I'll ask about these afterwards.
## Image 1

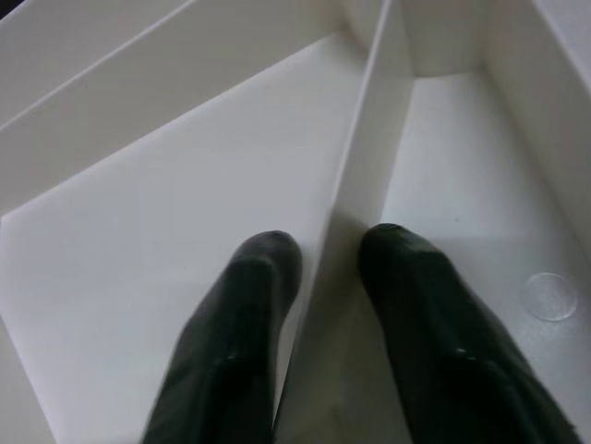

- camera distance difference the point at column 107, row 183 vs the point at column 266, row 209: 4.1 cm.
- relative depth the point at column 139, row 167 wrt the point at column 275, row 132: 2.1 cm.
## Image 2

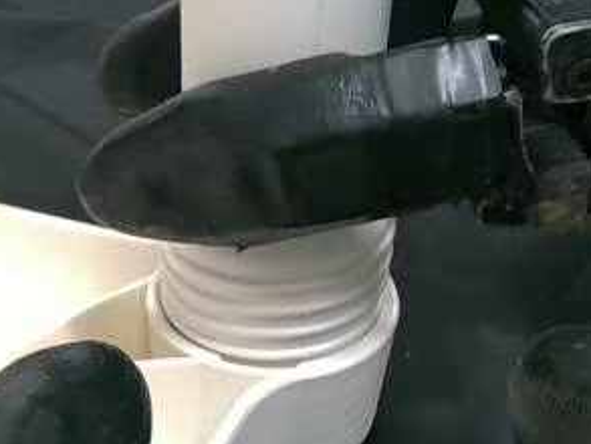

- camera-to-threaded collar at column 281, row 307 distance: 15.0 cm.
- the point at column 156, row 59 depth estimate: 17.0 cm.
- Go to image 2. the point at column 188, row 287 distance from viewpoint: 15.3 cm.
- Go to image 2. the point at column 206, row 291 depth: 15.1 cm.
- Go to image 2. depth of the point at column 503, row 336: 21.3 cm.
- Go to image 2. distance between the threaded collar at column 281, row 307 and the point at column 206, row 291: 1.4 cm.
